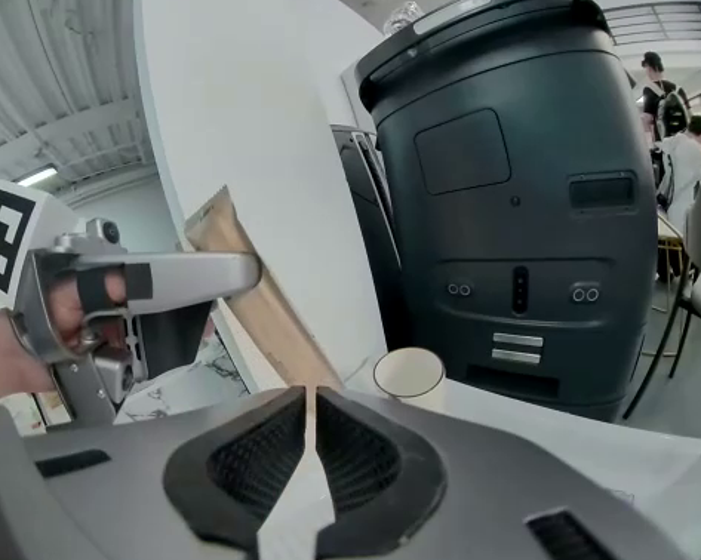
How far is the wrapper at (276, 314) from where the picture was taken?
140 mm
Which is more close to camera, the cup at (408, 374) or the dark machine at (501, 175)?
the cup
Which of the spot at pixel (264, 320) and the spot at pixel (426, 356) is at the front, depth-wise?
the spot at pixel (264, 320)
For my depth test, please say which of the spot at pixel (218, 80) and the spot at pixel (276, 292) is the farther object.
the spot at pixel (218, 80)
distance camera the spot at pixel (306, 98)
272 mm
